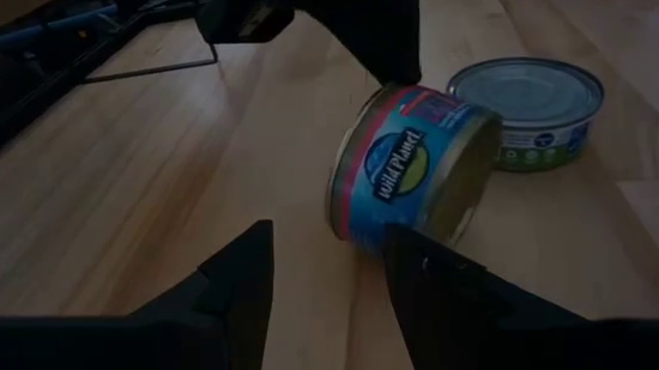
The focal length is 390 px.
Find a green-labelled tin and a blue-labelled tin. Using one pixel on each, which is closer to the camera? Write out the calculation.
Green-labelled tin: pixel (542, 92), depth ≈ 23.0 cm
Blue-labelled tin: pixel (422, 141), depth ≈ 14.7 cm
Comparison: 14.7 < 23.0
Closer: blue-labelled tin
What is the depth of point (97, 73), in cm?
52.1
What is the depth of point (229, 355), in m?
0.06
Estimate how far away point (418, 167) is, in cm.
14.5
